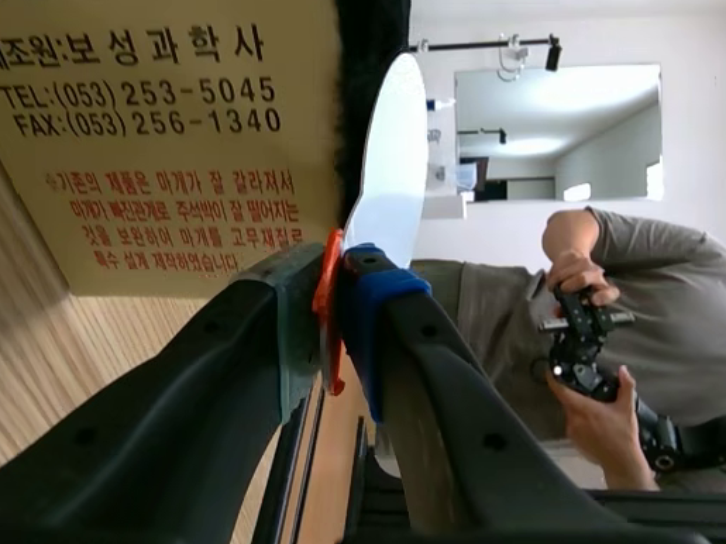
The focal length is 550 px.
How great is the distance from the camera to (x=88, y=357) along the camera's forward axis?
0.700ft

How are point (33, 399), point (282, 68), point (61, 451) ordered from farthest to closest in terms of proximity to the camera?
point (33, 399), point (282, 68), point (61, 451)

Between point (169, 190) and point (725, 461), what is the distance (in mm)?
908

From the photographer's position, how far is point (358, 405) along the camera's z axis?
736 millimetres

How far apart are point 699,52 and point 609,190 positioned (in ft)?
2.31

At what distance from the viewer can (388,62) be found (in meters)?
0.13

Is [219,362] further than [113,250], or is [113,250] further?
[113,250]

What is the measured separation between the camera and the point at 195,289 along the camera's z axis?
17.5cm

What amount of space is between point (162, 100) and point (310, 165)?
3.9cm

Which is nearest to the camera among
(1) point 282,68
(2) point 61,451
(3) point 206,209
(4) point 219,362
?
(2) point 61,451

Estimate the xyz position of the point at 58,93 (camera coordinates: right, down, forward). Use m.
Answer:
(-0.076, -0.045, 0.138)

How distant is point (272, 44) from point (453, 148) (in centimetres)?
244.5

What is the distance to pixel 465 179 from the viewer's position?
2.54m

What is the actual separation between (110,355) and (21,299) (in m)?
0.05

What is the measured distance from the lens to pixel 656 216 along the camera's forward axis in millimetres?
2303

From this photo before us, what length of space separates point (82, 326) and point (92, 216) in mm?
65

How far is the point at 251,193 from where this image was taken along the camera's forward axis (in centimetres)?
14.9

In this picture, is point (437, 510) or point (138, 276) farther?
point (138, 276)

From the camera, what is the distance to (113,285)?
18.0 centimetres

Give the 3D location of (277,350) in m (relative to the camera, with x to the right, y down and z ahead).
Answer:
(-0.016, 0.014, 0.102)

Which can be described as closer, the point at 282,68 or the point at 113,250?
the point at 282,68

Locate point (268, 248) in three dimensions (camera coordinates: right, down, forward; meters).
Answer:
(-0.027, -0.007, 0.159)

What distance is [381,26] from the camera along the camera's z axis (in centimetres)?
12.3
